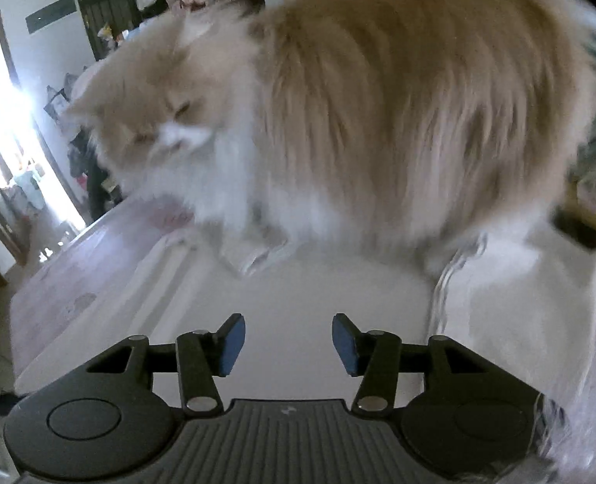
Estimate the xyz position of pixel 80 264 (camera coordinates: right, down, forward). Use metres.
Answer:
(-0.324, 0.030, 0.349)

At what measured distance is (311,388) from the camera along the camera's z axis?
0.195 m

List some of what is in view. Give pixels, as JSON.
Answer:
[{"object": "fluffy cat", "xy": [374, 120]}]

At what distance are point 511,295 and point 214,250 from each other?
313 mm

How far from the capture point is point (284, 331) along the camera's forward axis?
0.235 metres

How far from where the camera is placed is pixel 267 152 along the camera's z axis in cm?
21.1

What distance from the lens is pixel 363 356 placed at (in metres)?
0.092

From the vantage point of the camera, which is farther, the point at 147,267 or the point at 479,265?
the point at 147,267

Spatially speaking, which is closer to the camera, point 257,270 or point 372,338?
point 372,338

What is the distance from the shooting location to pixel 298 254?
29.7cm

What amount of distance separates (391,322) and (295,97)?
0.185 meters

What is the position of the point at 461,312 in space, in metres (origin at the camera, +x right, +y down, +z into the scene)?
(0.139, 0.057, 0.214)

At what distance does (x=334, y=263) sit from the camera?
28.1 cm

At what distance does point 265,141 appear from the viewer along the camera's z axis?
0.673ft

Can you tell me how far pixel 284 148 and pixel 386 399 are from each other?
18.2 centimetres

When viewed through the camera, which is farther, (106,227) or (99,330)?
(106,227)

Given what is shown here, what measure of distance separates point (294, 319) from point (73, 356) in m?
0.250

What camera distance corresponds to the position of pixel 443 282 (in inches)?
9.40
